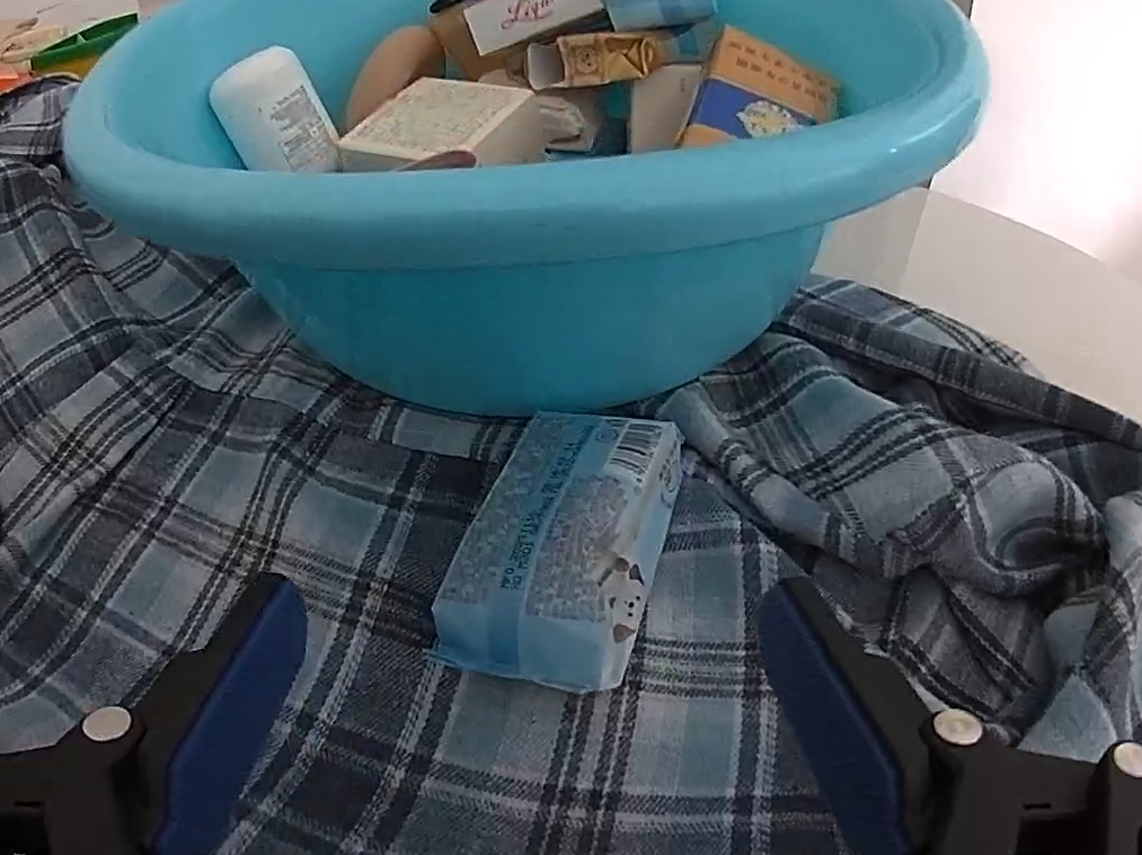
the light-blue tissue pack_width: 4.5 centimeters
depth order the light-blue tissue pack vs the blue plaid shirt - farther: The blue plaid shirt
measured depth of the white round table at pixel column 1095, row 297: 30.9 centimeters
